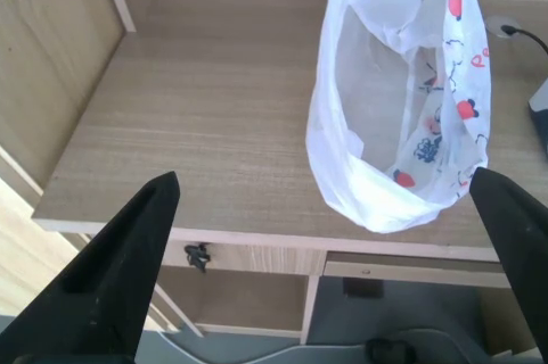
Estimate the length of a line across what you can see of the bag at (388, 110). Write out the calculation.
Actual size ≈ 20.5 cm
Opposite edges: (309, 110), (490, 110)
Size in pixels = 490 − 309 = 181 px
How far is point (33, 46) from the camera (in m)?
0.408
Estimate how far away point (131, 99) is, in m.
0.497
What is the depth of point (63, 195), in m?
0.418
